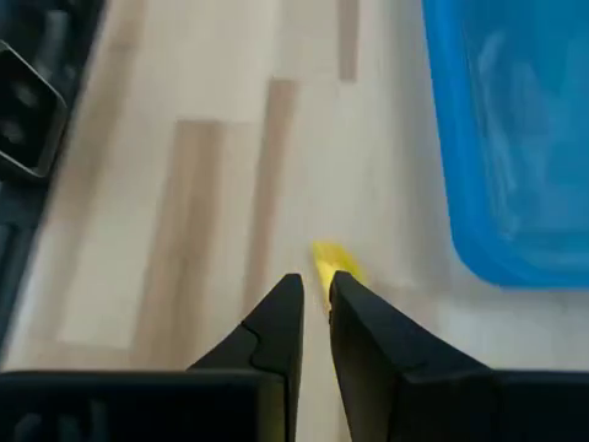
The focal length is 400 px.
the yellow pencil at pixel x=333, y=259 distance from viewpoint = 0.167 meters
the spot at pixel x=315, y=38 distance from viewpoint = 0.207 meters
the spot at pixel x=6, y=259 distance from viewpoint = 0.168 meters
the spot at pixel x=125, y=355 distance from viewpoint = 0.157 meters
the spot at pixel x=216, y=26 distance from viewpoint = 0.211 meters
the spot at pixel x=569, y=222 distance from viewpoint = 0.173 meters
